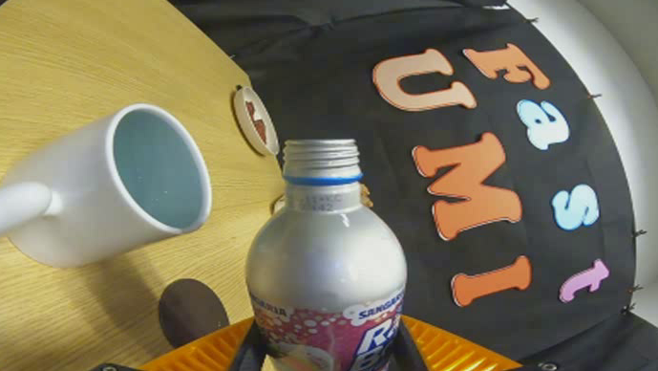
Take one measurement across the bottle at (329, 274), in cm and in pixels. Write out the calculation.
True size ≈ 6.2 cm
Endpoints: (246, 263), (405, 285)
Apparent size = √((405 - 246)² + (285 - 263)²) = 161 px
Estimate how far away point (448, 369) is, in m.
0.088
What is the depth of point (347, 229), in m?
0.107
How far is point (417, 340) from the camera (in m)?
0.115
